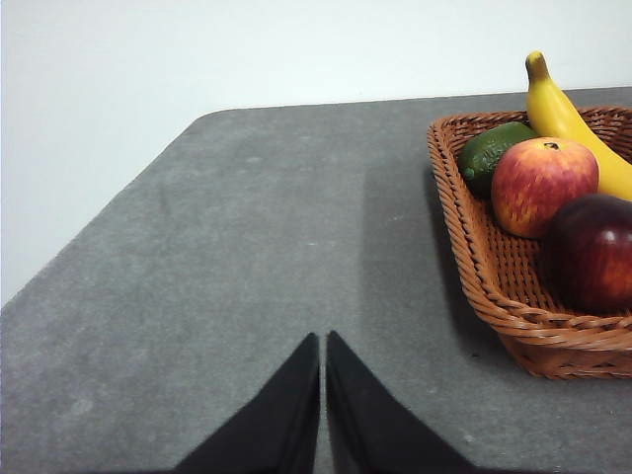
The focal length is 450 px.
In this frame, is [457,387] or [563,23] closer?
[457,387]

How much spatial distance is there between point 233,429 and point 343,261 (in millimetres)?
279

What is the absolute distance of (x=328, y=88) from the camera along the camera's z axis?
707 mm

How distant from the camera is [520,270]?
309mm

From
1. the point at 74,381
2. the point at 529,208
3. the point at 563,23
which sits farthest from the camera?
the point at 563,23

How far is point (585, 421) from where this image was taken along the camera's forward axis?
22.4 centimetres

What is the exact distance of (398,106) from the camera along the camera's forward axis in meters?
0.686

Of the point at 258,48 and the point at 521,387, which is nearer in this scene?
the point at 521,387

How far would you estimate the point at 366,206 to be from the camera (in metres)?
0.424

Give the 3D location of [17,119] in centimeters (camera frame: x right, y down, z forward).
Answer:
(-51.2, -19.7, 75.2)

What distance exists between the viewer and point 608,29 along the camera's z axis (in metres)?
0.632

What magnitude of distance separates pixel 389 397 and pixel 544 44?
0.710m

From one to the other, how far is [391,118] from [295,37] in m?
0.194

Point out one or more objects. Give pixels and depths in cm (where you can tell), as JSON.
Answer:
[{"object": "red-orange fruit", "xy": [542, 184], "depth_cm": 30.4}, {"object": "plum", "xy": [594, 250], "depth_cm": 24.5}, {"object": "yellow banana", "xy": [572, 118], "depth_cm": 37.2}, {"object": "green fruit", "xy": [491, 154], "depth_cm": 36.7}, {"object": "wicker basket", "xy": [499, 285]}]

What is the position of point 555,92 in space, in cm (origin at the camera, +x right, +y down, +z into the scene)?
(19.6, -12.3, 38.0)

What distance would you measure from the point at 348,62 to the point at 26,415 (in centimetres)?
60.3

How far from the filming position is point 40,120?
75.6 cm

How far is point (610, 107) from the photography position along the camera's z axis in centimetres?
40.9
